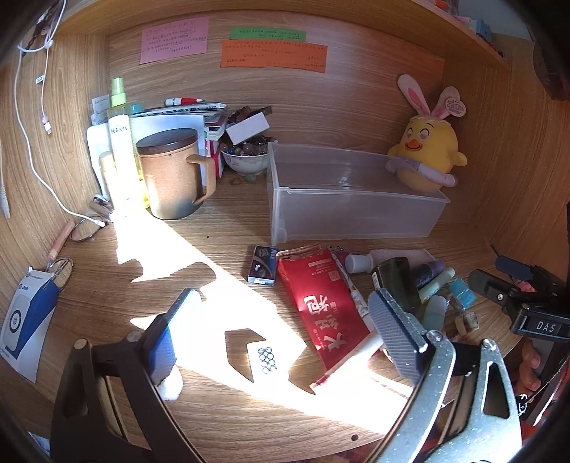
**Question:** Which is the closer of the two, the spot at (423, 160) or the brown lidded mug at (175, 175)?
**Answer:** The brown lidded mug at (175, 175).

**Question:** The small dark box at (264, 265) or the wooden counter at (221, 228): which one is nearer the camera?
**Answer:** The small dark box.

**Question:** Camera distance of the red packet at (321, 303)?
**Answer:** Around 19.4cm.

